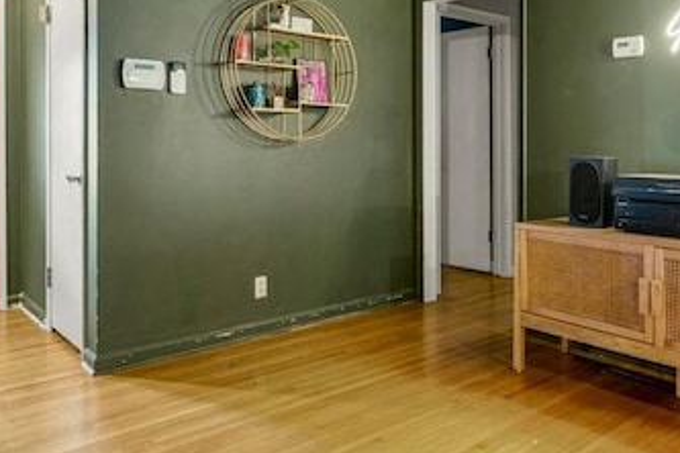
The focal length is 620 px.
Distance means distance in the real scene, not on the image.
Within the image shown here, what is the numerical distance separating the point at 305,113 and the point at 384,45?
2.74ft

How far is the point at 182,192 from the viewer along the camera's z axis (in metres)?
3.49

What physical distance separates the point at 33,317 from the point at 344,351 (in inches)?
86.2

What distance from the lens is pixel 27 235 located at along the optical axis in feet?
14.6

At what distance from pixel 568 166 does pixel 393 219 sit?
58.7 inches

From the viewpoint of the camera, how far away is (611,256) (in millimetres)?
2784

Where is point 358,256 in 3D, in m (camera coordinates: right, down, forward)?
(0.13, 0.19, 4.31)

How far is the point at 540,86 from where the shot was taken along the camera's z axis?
140 inches

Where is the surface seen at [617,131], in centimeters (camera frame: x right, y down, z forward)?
(149, -51, 323)

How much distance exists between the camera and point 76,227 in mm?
3560

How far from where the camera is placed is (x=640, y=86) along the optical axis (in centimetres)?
309

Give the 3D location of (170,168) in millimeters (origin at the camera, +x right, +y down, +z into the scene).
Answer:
(-914, -328, 3431)

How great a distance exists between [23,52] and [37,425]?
2801 millimetres

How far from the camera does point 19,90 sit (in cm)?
446

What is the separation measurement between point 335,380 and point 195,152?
1.45 metres

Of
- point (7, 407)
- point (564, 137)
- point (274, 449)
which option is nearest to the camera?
point (274, 449)

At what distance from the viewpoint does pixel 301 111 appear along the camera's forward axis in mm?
3831

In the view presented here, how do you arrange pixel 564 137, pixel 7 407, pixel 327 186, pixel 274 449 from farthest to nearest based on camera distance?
pixel 327 186, pixel 564 137, pixel 7 407, pixel 274 449

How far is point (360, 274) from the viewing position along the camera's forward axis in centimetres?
433

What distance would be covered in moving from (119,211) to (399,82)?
6.96ft

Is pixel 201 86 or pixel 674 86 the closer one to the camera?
pixel 674 86

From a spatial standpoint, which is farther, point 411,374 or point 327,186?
point 327,186
